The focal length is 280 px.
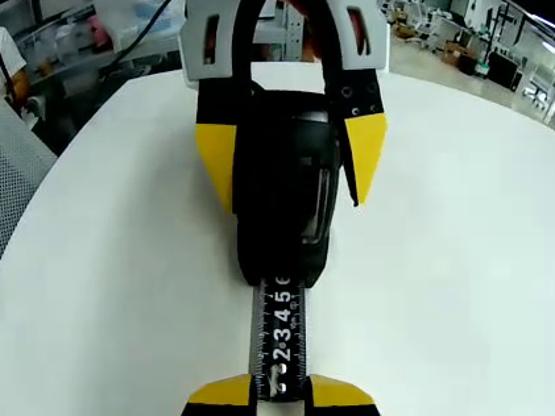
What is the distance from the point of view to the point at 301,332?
0.119 metres

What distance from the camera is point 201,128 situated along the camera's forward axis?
0.419ft

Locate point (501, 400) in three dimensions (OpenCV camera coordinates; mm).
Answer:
(137, 110, 96)

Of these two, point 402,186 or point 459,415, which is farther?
point 402,186

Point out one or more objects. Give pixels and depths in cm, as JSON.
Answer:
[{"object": "blade", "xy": [280, 323], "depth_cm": 12.1}, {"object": "tape measure case", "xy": [286, 191], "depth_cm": 11.3}]

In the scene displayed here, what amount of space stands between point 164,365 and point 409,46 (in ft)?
16.353

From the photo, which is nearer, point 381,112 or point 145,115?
point 381,112

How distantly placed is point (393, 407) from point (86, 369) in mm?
171

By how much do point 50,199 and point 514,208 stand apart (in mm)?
456

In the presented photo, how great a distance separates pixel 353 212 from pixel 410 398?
0.127m

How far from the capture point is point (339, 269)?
16.1cm

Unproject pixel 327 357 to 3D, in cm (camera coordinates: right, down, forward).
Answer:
(2.5, 7.5, 12.5)

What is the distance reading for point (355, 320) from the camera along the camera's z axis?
13.9cm

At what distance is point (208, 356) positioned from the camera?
125mm

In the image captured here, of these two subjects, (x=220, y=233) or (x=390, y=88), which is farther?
(x=390, y=88)

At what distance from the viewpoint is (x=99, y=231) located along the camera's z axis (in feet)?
0.587

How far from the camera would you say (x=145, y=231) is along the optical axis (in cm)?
17.9

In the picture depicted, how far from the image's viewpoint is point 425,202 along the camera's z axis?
7.96 inches
